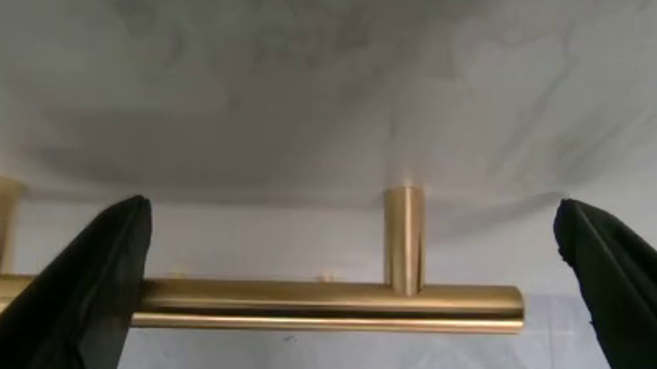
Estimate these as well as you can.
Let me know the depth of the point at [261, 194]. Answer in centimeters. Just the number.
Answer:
17.7
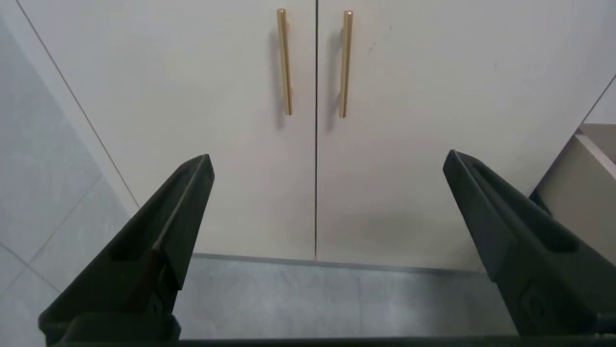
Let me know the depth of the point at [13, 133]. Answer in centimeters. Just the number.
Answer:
43.6
